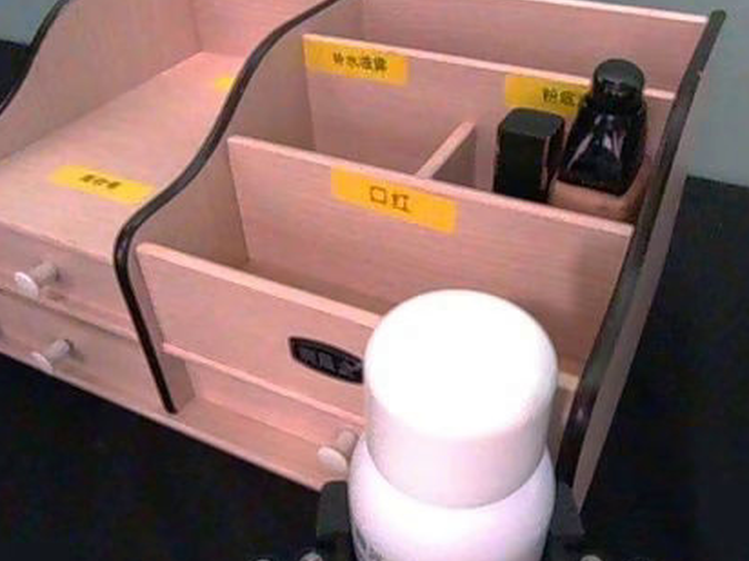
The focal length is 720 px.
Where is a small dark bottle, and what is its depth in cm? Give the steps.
Pixel: (602, 158)
Edges: (594, 188), (626, 61)
Apparent size = sqrt((626 - 594)**2 + (188 - 61)**2) = 131 px
Real size ~ 4.2 cm
Distance = focal length * real size / apparent size = 720 * 4.2 / 131 = 23.1 cm
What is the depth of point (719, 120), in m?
0.43
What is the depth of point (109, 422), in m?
0.30
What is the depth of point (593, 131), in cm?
23.5
